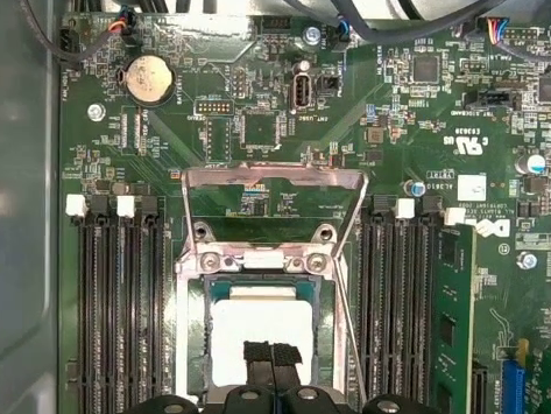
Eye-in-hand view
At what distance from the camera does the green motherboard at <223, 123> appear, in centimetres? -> 20.3 cm
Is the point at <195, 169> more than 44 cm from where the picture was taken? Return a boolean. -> false
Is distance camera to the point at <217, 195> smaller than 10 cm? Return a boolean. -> false
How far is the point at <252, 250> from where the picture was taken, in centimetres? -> 20.2 cm
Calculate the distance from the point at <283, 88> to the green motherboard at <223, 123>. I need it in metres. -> 0.031 m
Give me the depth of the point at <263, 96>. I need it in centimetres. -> 20.4 cm
